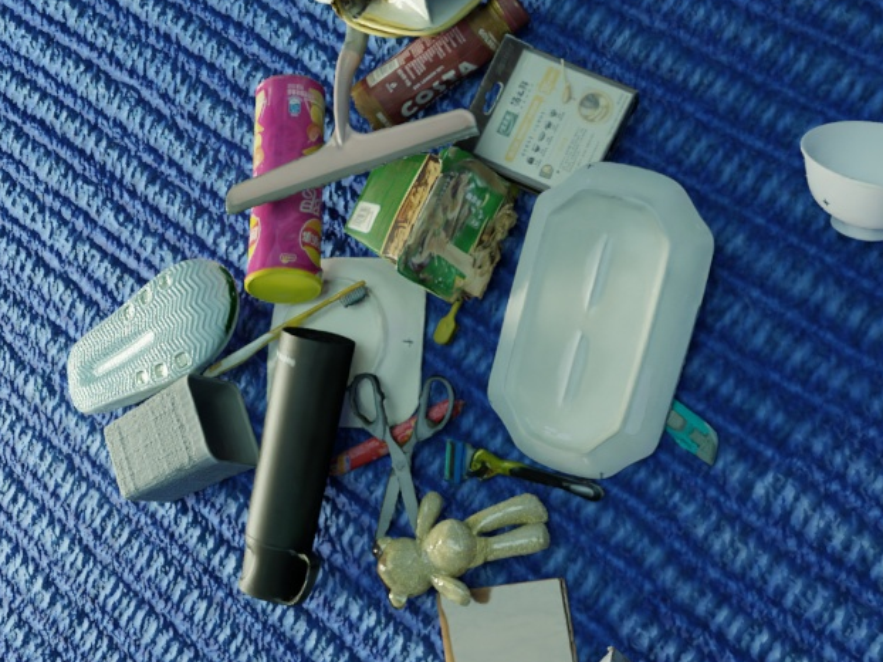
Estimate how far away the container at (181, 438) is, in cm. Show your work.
Edges: (112, 466), (247, 411)
Real span across the view ≈ 13.9 cm
Span in pixels = √((247 - 112)² + (466 - 411)²) = 146 px
Focal length ≈ 1300 px
Distance from the camera = focal length · real span / span in pixels = 1300 · 13.9 / 146 = 123.8 cm
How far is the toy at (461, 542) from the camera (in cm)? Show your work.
Edges: (374, 552), (549, 545)
Real span across the view ≈ 15.0 cm
Span in pixels = √((549 - 374)² + (552 - 545)²) = 175 px
Distance from the camera = focal length · real span / span in pixels = 1300 · 15.0 / 175 = 111.4 cm
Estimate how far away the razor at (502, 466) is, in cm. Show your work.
Edges: (464, 463), (604, 491)
Real span across the view ≈ 12.2 cm
Span in pixels = √((604 - 464)² + (491 - 463)²) = 143 px
Distance from the camera = focal length · real span / span in pixels = 1300 · 12.2 / 143 = 110.9 cm
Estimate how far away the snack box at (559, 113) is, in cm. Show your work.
Edges: (474, 93), (608, 152)
Real span across the view ≈ 12.7 cm
Span in pixels = √((608 - 474)² + (152 - 93)²) = 146 px
Distance from the camera = focal length · real span / span in pixels = 1300 · 12.7 / 146 = 113.1 cm
